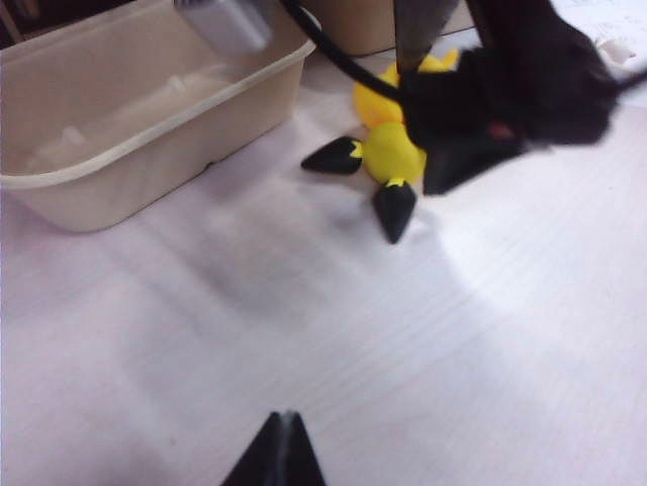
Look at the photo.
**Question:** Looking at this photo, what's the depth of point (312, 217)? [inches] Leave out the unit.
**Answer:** 8.6

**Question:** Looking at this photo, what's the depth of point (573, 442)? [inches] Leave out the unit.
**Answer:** 6.1

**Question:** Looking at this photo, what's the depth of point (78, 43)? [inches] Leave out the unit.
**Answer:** 9.4

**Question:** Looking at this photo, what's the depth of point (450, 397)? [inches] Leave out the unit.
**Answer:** 6.5

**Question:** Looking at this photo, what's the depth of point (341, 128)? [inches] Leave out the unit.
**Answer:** 10.4

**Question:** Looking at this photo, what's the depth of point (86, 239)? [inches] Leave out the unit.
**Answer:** 8.3

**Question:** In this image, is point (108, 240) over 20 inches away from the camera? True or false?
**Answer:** false

